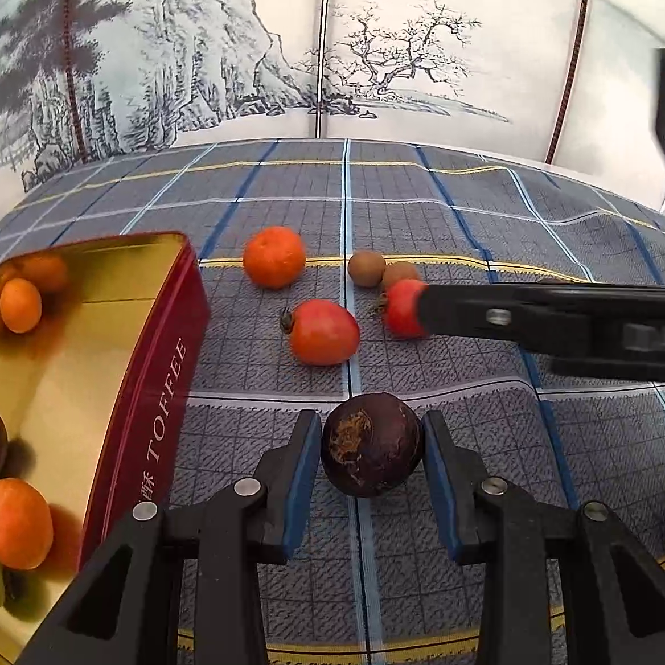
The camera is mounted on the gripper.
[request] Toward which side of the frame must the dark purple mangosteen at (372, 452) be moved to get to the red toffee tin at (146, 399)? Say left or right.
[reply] left
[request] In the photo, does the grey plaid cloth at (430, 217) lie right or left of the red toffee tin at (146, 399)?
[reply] right
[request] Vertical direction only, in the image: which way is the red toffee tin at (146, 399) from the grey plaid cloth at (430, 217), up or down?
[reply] down
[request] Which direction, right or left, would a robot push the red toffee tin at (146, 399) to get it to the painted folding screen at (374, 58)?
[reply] right
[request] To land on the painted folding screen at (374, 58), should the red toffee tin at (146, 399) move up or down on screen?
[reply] up
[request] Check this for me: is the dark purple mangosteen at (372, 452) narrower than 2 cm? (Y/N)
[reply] N.
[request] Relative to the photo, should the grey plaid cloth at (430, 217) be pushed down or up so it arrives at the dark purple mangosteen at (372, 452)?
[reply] down
